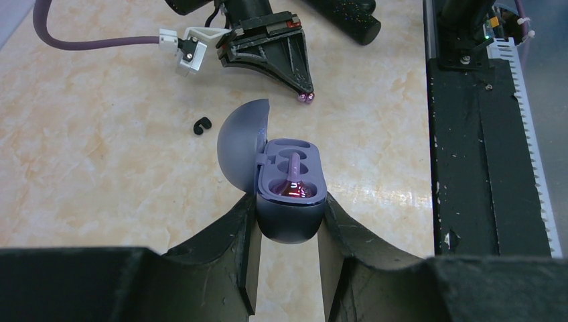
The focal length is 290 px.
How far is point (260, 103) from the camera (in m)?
0.138
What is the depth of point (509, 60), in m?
0.428
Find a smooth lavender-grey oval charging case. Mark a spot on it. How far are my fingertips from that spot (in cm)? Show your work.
Where the fingertips would meet: pixel (288, 198), depth: about 14.9 cm
Smooth lavender-grey oval charging case: pixel (253, 157), depth: about 11.7 cm
Ahead = object depth - fingertip depth = 11.7 - 14.9 = -3.2 cm
Right of the fingertips: about -1.4 cm
Down from the fingertips: about -2.1 cm
Total distance = sqrt(ahead^2 + right^2 + down^2) = sqrt((-3.2)^2 + (-1.4)^2 + (-2.1)^2) = 4.1 cm
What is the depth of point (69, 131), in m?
0.415
